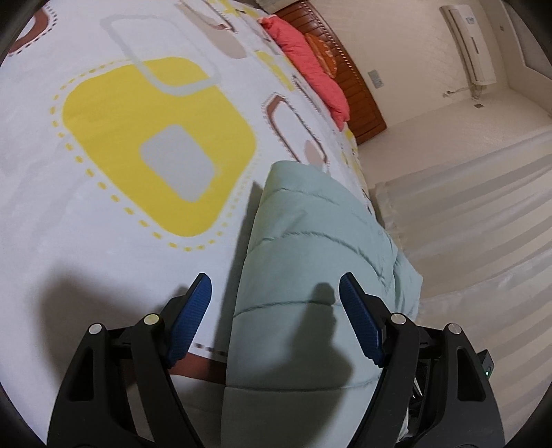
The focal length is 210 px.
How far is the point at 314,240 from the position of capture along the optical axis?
14.7cm

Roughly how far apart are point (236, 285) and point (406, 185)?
4.075 feet

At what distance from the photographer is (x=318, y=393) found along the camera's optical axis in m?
0.089

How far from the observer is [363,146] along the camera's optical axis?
1.749m

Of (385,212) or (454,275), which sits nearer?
(454,275)

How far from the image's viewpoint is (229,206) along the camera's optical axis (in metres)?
0.201

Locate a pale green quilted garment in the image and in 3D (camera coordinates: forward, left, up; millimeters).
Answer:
(311,241), at (146, -23, -12)

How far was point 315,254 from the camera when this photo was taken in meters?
0.140

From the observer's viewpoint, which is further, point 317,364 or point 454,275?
point 454,275

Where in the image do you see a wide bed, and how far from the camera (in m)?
(104,241), 0.094 m

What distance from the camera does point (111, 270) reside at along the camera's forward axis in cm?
9.4

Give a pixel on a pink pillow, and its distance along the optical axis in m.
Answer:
[311, 59], 1.003 m

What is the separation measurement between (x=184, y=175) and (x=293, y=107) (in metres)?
0.473

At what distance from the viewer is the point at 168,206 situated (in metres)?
0.143

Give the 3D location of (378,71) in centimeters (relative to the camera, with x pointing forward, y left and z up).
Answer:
(132.5, -88.1, 132.7)

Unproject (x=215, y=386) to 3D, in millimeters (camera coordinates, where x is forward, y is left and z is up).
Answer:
(118, 45, -120)

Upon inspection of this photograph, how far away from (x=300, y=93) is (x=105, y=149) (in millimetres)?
783

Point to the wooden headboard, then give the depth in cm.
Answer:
[362,90], 145.1 cm

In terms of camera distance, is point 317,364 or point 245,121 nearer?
point 317,364

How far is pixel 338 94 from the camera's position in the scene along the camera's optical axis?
1146 mm

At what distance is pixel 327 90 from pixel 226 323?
1349 mm
